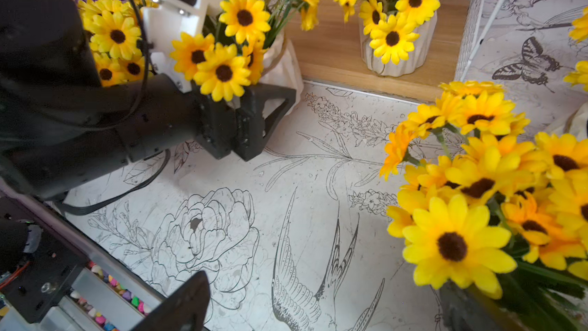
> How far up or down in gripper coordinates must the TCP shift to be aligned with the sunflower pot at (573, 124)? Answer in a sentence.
The gripper's vertical error to the sunflower pot at (573, 124), expressed in its own frame, is 22 mm up.
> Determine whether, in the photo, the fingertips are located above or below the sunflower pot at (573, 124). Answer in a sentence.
In the photo, the fingertips are below the sunflower pot at (573, 124).
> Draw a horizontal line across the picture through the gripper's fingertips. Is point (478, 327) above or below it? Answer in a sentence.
In the picture, point (478, 327) is below the gripper's fingertips.
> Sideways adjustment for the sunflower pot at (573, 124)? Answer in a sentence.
I need to move sideways to line up with the sunflower pot at (573, 124), and the move is 197 mm to the right.
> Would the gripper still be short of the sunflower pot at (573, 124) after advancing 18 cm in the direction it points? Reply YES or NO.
NO.
